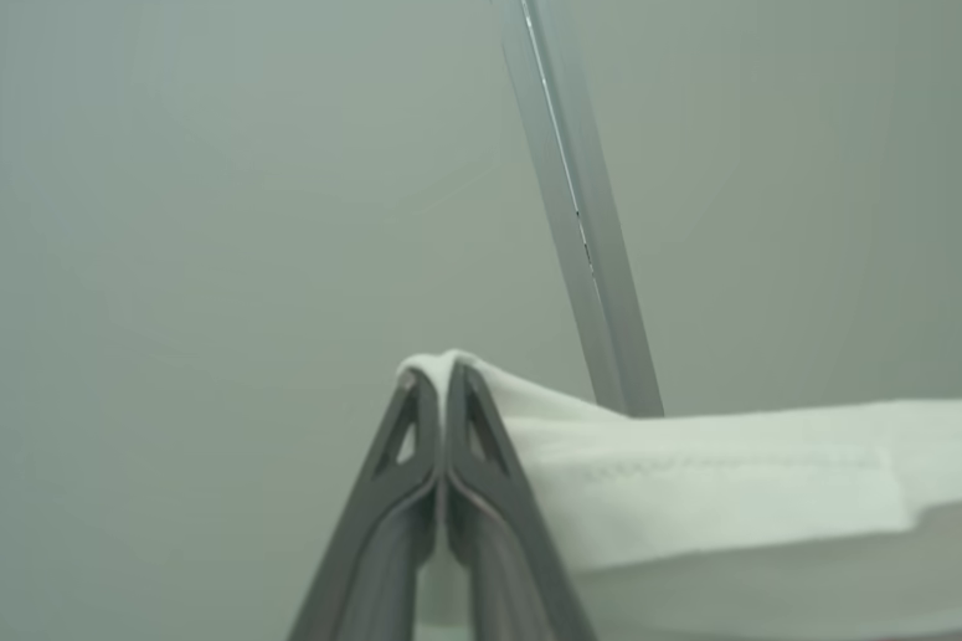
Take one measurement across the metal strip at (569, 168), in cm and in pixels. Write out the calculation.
Physical size ~ 6.7 cm
Endpoints: (537, 177), (603, 159)
Size in the image = sqrt((603 - 537)**2 + (177 - 159)**2) = 68 px
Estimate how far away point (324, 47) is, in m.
0.53
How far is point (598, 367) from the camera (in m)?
0.60
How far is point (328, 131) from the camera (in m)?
0.54
